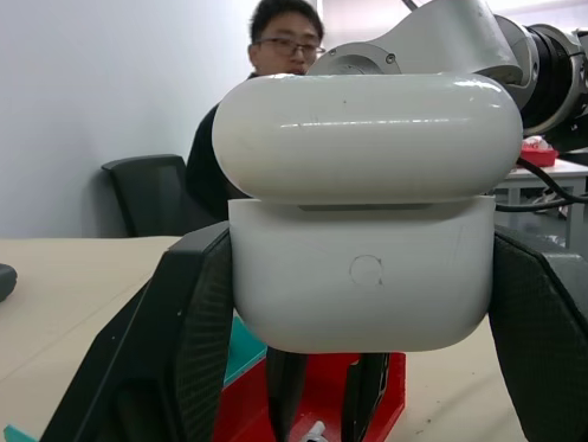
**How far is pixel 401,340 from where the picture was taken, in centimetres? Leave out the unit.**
9

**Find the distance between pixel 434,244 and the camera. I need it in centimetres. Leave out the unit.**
8

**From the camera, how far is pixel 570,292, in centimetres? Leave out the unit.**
6

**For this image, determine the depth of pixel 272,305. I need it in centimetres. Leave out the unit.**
9

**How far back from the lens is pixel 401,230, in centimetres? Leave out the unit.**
8

